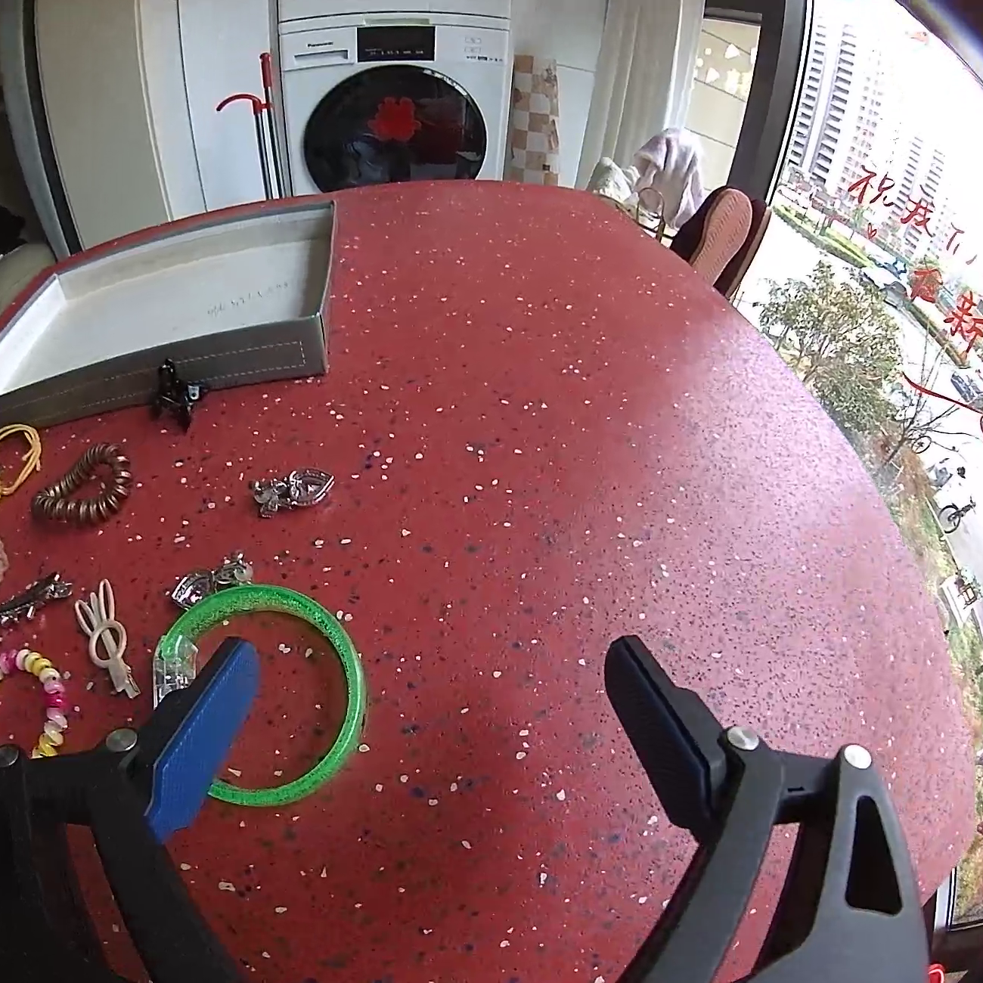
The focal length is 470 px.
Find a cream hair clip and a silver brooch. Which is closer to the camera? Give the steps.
Cream hair clip: pixel (106, 636), depth ≈ 14.4 cm
Silver brooch: pixel (292, 492), depth ≈ 18.1 cm
Depths: 14.4 < 18.1
Closer to the camera: cream hair clip
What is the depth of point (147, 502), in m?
0.18
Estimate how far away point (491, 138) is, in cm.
96.6
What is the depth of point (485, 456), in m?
0.20
